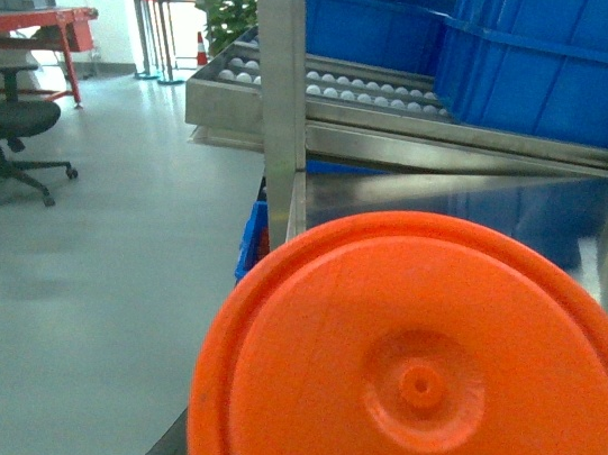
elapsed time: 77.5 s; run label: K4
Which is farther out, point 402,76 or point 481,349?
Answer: point 402,76
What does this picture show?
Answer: It shows an indoor work area with a round orange object up close, a metal roller rack and blue plastic containers.
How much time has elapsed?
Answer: 77.5 seconds
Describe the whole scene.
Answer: A large, round orange object fills the lower right of the view, in front of a metal structure with rows of white rollers. Blue plastic containers sit at the upper right. On the left there is a smooth grey floor with a black wheeled chair and a red table or frame in the background.
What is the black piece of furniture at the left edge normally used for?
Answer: It is normally used for sitting on.
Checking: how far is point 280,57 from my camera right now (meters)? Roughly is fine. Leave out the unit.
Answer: 0.65
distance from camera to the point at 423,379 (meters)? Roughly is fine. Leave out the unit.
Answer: 0.07
